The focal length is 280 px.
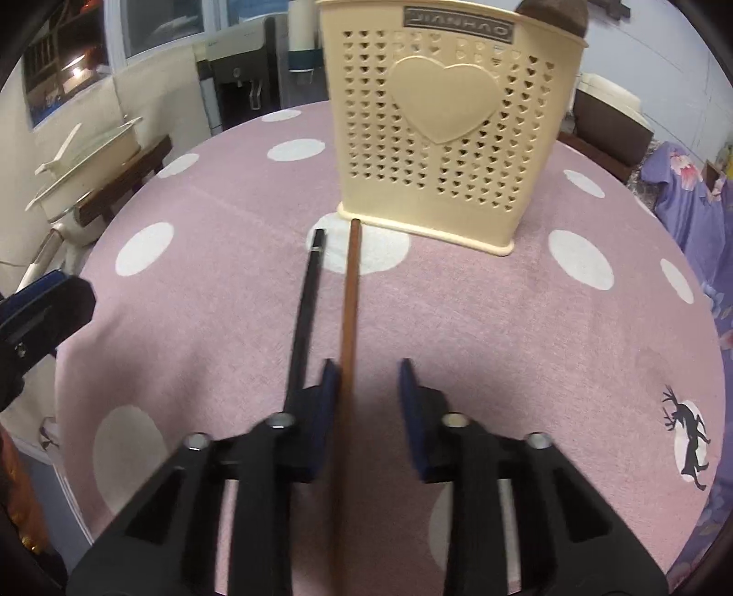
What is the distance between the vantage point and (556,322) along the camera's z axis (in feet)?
0.480

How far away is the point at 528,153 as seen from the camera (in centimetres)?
12.1

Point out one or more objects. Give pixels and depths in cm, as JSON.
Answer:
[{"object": "cream perforated utensil holder", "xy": [451, 133], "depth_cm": 12.9}, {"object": "black chopstick", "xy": [308, 303], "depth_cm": 15.0}, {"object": "brown chopstick", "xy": [351, 294], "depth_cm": 15.8}]

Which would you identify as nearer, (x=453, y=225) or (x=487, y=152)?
(x=487, y=152)

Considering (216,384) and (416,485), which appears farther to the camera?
(216,384)

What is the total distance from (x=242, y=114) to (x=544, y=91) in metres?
0.977

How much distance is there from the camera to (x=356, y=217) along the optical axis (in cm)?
19.9

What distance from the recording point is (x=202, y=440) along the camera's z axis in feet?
0.210

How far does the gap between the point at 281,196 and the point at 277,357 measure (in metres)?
0.152

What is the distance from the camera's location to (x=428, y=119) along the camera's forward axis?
0.127m

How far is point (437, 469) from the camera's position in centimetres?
6.4

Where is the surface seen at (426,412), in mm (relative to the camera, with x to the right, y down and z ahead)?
(19, 38, 84)

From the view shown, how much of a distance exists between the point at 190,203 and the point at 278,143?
0.145 m

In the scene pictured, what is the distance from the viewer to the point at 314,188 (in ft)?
0.766

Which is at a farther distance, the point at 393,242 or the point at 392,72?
the point at 393,242

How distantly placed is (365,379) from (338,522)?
0.068 meters

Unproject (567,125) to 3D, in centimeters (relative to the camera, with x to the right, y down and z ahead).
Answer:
(55.9, -47.5, 52.5)

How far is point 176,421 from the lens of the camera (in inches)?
4.28
